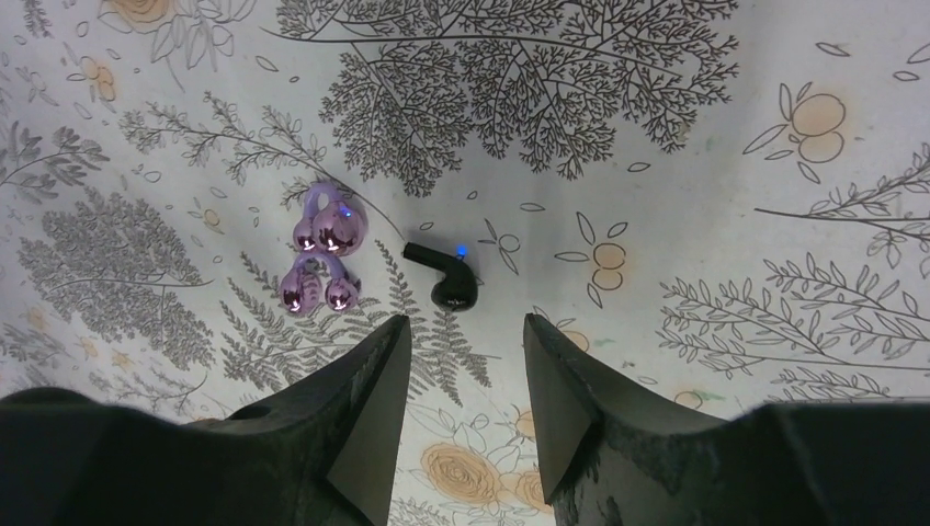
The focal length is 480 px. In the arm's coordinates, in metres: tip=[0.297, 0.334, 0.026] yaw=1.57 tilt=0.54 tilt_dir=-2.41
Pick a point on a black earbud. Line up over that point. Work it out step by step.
Black earbud: at (456, 287)
Going straight down, the gripper lands at: (489, 294)
Error right in the picture: about -0.009 m
Error up in the picture: about 0.004 m
Picture right, in the arm's axes = (cos(yaw), sin(yaw)) = (cos(1.57), sin(1.57)) = (0.001, 1.000)
Picture up, in the arm's axes = (-sin(yaw), cos(yaw)) = (-1.000, 0.001)
Move = error right * picture right + error up * picture up = -0.009 * (0.001, 1.000) + 0.004 * (-1.000, 0.001) = (-0.004, -0.009) m
Target = tip + move = (0.297, 0.334) + (-0.004, -0.009) = (0.293, 0.325) m
Distance to move = sqrt((-0.004)^2 + (-0.009)^2) = 0.010 m
Lined up before the move (within 0.02 m)? 0.010 < 0.02, so yes
